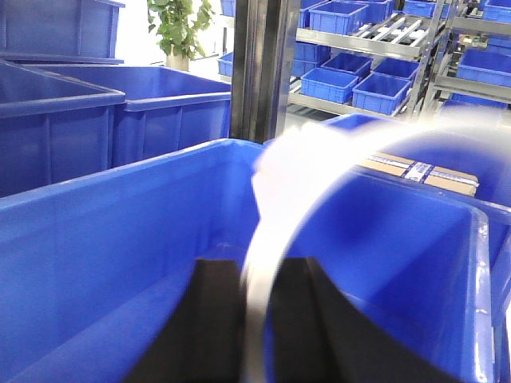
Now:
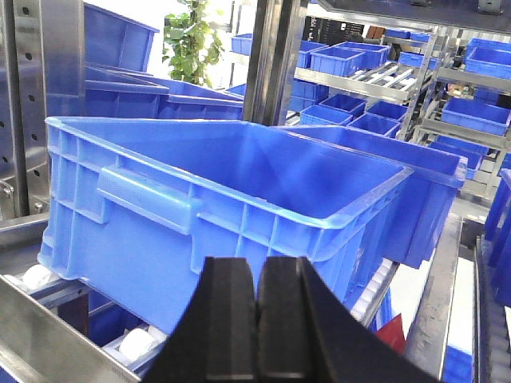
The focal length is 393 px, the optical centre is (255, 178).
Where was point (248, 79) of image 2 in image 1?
[235, 63]
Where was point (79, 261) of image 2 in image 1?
out of view
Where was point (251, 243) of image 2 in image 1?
out of view
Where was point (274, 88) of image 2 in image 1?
[268, 74]
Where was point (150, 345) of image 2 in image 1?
out of view
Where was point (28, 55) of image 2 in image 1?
out of view
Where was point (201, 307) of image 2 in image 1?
on the gripper
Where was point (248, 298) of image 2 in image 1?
out of view
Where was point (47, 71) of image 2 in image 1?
out of view
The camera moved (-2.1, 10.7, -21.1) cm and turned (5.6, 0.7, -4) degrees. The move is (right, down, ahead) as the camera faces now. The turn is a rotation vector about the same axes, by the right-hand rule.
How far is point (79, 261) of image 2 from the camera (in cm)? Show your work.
Match in image 1: out of view, so can't triangulate
Depth ≈ 42.0 cm
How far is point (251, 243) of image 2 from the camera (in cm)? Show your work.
Match in image 1: out of view, so can't triangulate
Depth ≈ 31.0 cm
